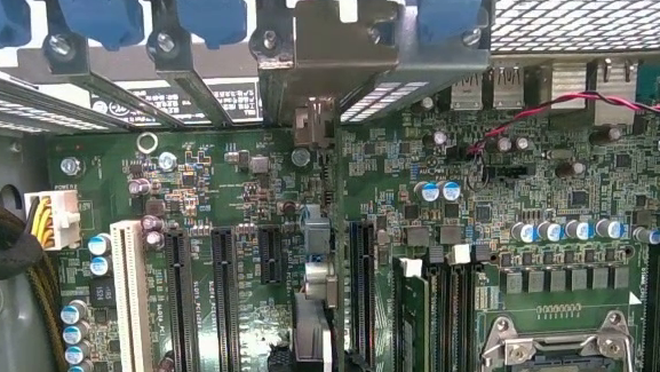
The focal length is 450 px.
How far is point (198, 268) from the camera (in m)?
0.203
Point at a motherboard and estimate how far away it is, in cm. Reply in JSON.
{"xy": [485, 272], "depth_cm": 20.9}
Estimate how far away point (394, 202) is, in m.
0.204
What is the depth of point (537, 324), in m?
0.213
